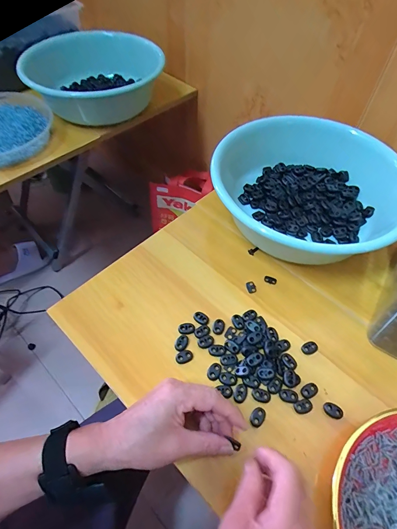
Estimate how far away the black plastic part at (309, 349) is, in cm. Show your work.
Edges: (300, 348), (318, 348)
Actual size ≈ 2.3 cm
Size in the image = 318 − 300 = 18 px
Focal length ≈ 320 px
Depth = focal length × actual size / size in the image = 320 × 2.3 / 18 = 40.9 cm
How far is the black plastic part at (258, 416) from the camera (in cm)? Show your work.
Edges: (257, 407), (257, 428)
Actual size ≈ 2.4 cm
Size in the image = 428 − 407 = 21 px
Depth = focal length × actual size / size in the image = 320 × 2.4 / 21 = 36.6 cm
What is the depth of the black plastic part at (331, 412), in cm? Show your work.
Edges: (323, 404), (342, 417)
Actual size ≈ 2.7 cm
Size in the image = √((342 − 323)² + (417 − 404)²) = 23 px
Depth = focal length × actual size / size in the image = 320 × 2.7 / 23 = 37.6 cm
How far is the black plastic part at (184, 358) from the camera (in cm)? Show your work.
Edges: (175, 357), (193, 357)
Actual size ≈ 2.3 cm
Size in the image = 193 − 175 = 18 px
Depth = focal length × actual size / size in the image = 320 × 2.3 / 18 = 40.9 cm
